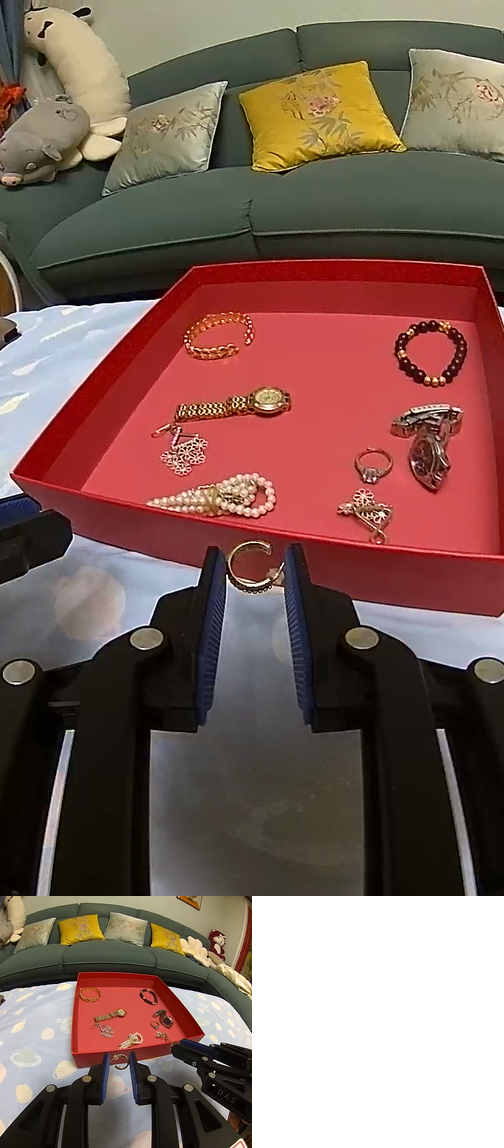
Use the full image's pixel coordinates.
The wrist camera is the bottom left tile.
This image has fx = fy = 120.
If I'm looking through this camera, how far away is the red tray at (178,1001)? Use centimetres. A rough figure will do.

Roughly 28 centimetres

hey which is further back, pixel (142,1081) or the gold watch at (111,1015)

The gold watch at (111,1015)

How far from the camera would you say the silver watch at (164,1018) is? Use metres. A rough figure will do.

Roughly 0.27 metres

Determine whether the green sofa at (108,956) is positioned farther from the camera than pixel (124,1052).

Yes

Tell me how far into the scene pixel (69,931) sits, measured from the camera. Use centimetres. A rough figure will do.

Roughly 79 centimetres

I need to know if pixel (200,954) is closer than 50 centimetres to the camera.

No

